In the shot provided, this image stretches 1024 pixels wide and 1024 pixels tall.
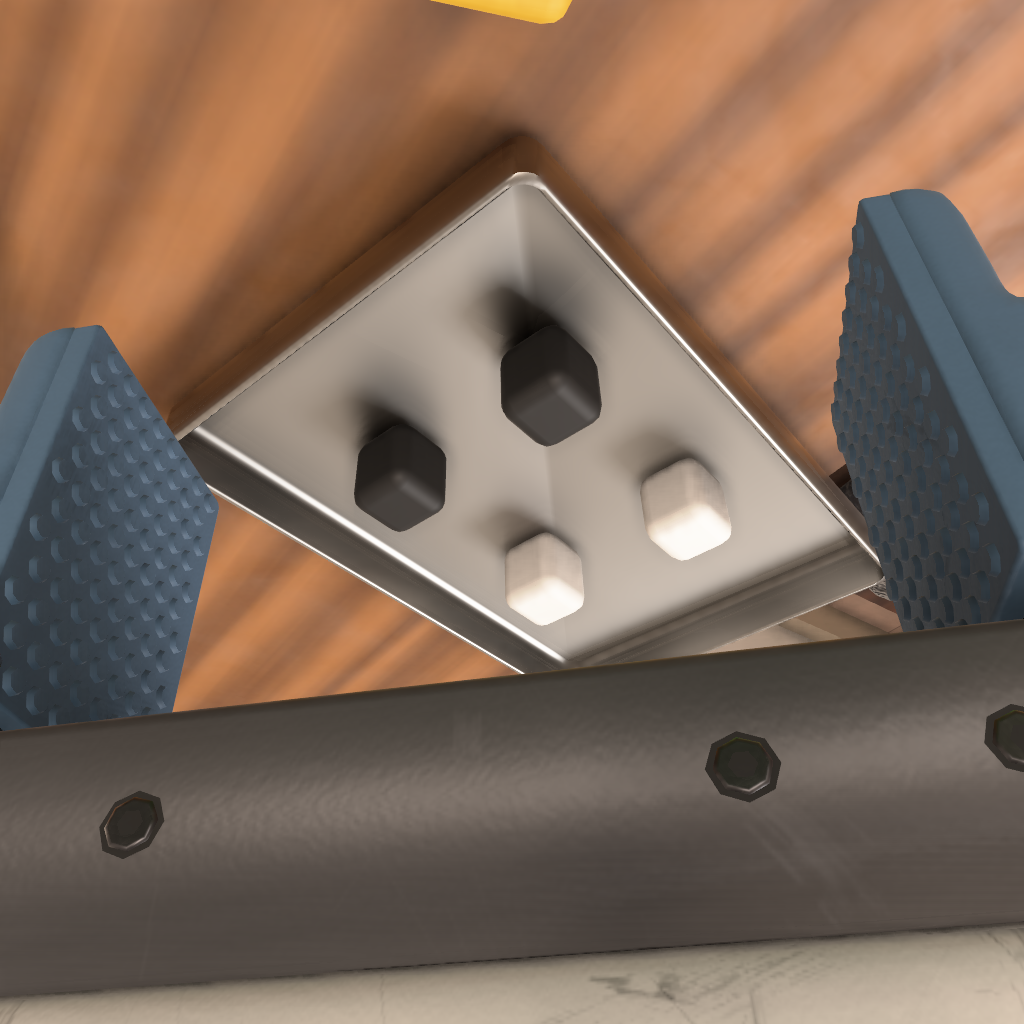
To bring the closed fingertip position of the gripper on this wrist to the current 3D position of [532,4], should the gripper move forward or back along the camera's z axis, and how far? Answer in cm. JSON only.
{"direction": "forward", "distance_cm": 12.3}

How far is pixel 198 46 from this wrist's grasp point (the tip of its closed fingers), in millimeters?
250

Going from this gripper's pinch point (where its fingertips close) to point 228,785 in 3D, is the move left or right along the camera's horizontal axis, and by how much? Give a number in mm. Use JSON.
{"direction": "left", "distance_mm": 17}

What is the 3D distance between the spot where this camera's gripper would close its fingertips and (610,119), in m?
0.242

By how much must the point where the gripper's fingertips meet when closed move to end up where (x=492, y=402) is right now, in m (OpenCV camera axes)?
(-0.006, -0.032, 0.306)

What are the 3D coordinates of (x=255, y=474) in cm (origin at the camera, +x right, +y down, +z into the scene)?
(-12.7, -1.9, 46.5)

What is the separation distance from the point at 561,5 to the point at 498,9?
0.056 ft

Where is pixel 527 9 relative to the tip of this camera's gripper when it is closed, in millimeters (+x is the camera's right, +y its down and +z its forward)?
(7, -118, 125)

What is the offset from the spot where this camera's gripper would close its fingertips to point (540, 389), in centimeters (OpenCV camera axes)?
(1.5, -3.1, 25.0)

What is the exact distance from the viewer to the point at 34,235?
367mm

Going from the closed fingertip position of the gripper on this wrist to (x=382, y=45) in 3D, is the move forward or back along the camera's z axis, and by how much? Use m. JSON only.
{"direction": "forward", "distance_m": 0.184}

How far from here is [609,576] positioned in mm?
546

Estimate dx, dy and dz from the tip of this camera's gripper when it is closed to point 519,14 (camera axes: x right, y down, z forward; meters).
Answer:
(0.005, -0.117, 0.127)

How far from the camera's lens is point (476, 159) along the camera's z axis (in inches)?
13.64

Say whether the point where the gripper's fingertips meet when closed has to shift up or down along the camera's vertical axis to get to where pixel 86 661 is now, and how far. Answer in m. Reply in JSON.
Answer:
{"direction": "down", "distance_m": 0.036}

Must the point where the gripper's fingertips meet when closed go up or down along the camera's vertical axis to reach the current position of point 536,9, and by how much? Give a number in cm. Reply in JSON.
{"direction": "up", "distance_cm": 11.8}

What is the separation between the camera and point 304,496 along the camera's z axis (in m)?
0.483

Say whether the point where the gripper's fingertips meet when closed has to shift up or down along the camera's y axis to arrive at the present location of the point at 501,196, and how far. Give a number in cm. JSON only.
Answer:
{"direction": "up", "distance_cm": 10.0}
